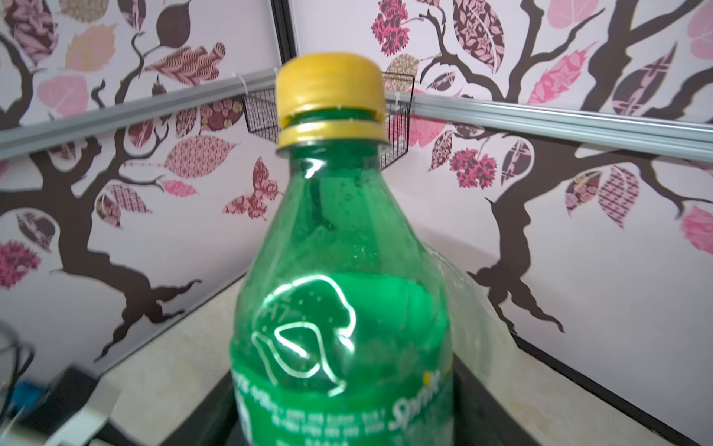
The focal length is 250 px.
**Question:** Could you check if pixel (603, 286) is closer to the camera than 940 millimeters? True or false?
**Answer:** True.

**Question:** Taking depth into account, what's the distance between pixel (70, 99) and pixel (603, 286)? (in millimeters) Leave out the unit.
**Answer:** 923

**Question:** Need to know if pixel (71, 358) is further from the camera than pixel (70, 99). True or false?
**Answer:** True.

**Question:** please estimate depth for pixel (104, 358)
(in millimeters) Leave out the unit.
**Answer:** 587

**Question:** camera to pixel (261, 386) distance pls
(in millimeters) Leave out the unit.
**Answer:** 61

